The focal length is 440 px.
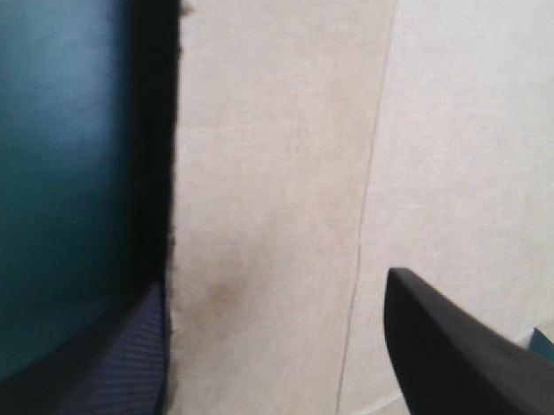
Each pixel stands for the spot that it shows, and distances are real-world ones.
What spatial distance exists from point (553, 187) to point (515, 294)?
7.3cm

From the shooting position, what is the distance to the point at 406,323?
0.104 meters

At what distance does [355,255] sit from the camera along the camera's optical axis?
195 mm

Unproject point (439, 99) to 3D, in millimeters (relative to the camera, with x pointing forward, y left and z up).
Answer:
(200, -74, 49)

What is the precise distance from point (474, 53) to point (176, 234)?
0.167 meters

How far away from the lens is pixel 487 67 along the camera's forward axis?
214 millimetres

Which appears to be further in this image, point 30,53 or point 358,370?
point 358,370

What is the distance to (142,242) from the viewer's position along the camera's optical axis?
5.57 inches

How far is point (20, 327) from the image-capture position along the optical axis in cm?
12.8

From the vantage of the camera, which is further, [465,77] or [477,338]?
[465,77]

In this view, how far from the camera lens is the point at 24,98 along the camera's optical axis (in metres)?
0.114

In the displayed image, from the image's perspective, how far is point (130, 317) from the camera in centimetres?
9.2

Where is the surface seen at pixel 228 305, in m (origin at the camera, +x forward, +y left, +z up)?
(0.141, 0.016, -0.031)

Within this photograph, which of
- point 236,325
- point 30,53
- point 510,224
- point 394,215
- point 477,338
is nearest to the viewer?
point 477,338

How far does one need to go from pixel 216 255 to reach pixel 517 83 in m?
0.192

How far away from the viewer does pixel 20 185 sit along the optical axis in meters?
0.118

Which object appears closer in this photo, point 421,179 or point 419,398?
point 419,398

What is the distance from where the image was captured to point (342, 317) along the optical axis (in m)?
0.201

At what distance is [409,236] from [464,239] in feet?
0.155

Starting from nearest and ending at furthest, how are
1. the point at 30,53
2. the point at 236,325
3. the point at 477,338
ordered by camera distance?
the point at 477,338 < the point at 30,53 < the point at 236,325

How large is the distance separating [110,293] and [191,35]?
83 millimetres

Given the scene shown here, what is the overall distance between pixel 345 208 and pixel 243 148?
6.6 cm

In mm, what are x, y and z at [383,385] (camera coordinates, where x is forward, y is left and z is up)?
(236, -56, -93)
